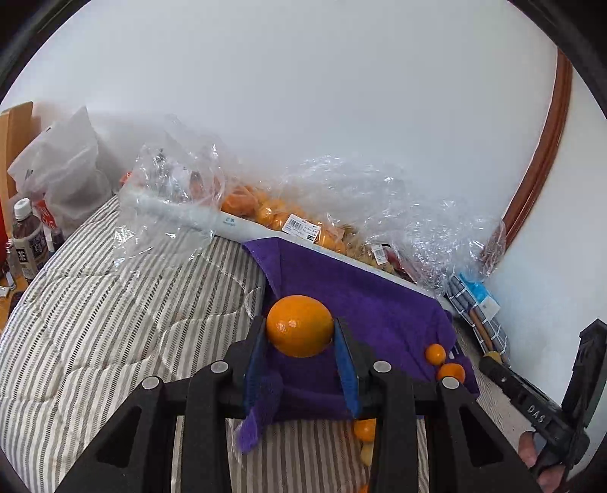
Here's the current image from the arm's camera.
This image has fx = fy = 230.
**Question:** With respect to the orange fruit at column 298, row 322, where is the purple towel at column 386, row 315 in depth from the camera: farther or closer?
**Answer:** farther

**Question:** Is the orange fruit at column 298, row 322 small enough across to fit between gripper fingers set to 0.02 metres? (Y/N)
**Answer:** N

